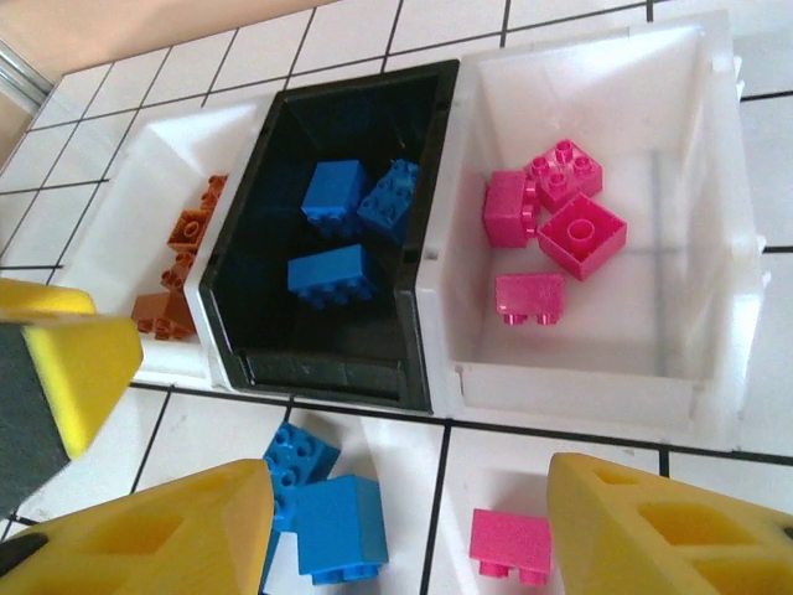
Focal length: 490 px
is the studded pink lego at pixel (585, 234) on the right or left of the robot hand in this shot?
Right.
Going by the image alone, is the blue lego at pixel (342, 548) on the right or the left of the studded pink lego at pixel (585, 234)?
Left.
Using the blue lego at pixel (342, 548) as the anchor, which vertical direction in the image is the studded pink lego at pixel (585, 234)? Answer up or down.
Up.
In the direction the gripper is pointing, would moving 200 millimetres leave the fingertips short of the blue lego at pixel (342, 548)? Reply YES or NO.
NO.
Would going 100 millimetres forward leave the gripper's fingertips short of the studded pink lego at pixel (585, 234)? Reply YES or NO.
YES.
